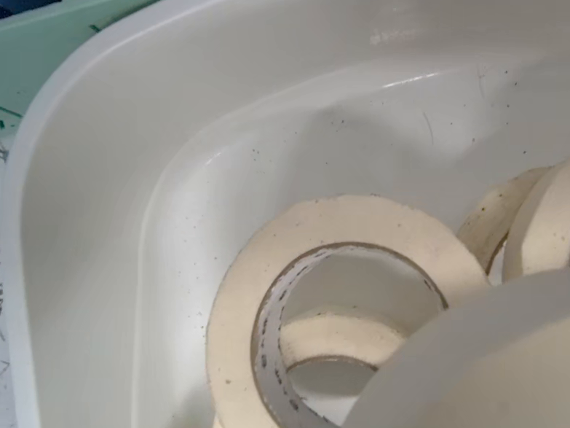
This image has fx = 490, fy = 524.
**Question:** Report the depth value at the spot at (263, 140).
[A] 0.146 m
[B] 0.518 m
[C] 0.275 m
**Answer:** C

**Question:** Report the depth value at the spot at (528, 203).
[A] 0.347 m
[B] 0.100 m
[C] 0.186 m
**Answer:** C

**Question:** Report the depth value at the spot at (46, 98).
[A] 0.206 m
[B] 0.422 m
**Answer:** A

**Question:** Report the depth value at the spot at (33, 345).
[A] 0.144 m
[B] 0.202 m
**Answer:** B

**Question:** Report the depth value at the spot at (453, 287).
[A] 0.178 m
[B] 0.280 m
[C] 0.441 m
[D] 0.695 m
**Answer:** A

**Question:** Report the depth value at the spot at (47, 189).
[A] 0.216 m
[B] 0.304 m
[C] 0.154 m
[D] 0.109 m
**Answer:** A

